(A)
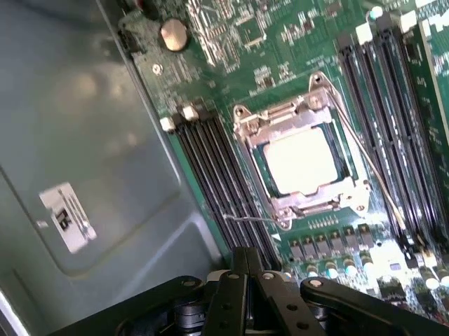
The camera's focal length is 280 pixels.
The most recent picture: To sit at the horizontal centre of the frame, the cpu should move left.
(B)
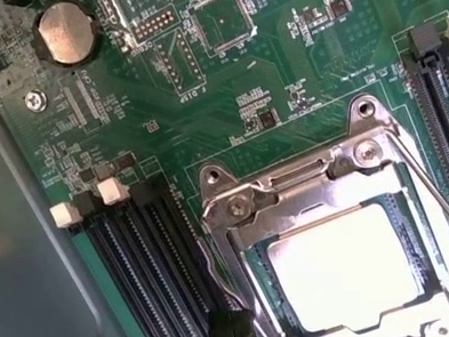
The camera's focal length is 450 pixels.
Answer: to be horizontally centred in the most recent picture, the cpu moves left.
